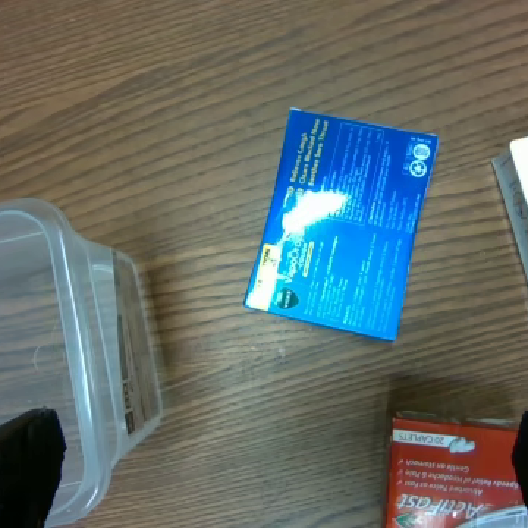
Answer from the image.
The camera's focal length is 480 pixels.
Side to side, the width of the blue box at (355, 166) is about 7.5cm.
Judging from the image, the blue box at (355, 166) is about 11.1cm long.
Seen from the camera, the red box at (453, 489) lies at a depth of 23.0cm.
